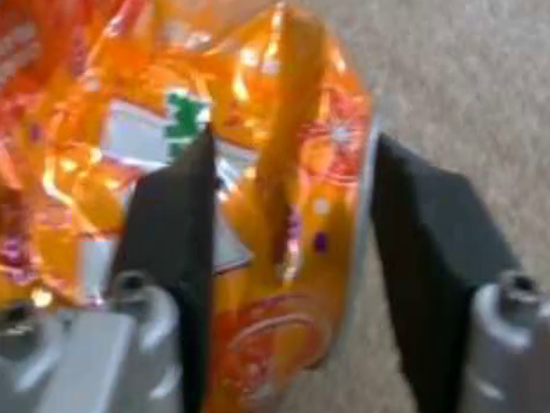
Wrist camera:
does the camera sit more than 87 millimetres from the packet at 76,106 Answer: yes
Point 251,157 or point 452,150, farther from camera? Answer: It would be point 452,150.
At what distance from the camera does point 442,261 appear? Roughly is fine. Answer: Approximately 95 millimetres.
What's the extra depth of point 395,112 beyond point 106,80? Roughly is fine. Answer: The gap is 117 millimetres.
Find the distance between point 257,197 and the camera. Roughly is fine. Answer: The depth is 133 millimetres.
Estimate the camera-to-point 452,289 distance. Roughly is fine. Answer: Around 92 millimetres.
